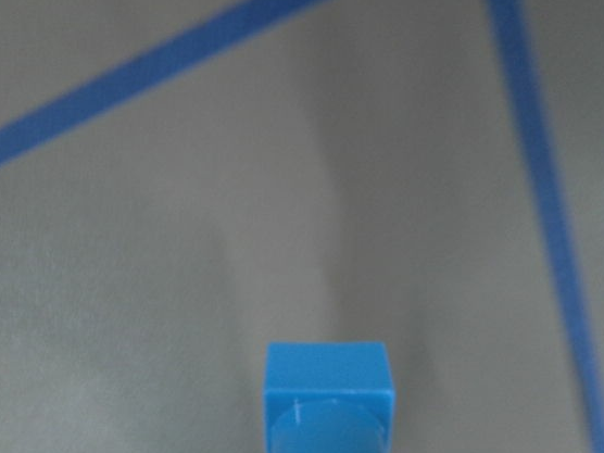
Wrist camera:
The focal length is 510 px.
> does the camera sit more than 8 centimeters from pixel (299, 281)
Yep
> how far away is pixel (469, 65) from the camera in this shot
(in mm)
170 millimeters
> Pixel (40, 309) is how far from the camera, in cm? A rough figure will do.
19 centimeters
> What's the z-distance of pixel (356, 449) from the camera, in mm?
122 millimeters
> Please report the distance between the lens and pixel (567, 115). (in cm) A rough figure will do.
18 centimeters
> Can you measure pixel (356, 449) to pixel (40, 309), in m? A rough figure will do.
0.13 meters
